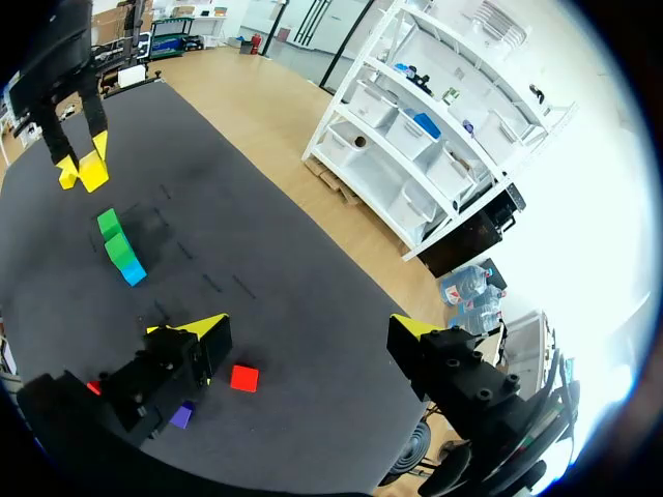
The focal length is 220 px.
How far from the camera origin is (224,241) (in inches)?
12.59

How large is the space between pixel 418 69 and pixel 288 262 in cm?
163.7

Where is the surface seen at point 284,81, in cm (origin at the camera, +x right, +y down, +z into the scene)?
(-45.8, -219.3, 239.0)

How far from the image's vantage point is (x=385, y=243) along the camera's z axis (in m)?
1.53

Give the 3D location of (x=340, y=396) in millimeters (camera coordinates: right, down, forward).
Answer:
(34, 234, 270)

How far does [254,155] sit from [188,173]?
122.2 cm

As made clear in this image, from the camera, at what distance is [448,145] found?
118.3 cm

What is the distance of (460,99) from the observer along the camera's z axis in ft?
3.36

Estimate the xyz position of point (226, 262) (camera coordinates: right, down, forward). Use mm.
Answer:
(-136, 32, 305)

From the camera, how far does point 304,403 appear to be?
0.806 ft

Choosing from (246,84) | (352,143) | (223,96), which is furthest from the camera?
(246,84)

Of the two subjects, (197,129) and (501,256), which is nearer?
(197,129)

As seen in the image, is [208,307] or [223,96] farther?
[223,96]

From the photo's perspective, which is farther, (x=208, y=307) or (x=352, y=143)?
(x=352, y=143)

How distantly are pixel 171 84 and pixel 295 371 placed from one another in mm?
2824

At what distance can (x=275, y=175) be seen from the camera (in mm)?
1432

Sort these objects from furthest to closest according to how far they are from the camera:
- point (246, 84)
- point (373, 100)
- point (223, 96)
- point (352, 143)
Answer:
point (246, 84), point (223, 96), point (352, 143), point (373, 100)

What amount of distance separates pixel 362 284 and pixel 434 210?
4.006 ft

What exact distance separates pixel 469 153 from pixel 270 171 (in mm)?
1445

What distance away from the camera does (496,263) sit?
137.7cm

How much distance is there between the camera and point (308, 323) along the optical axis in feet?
1.03

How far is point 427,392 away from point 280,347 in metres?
0.25

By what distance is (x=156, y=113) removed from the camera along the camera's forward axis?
383mm
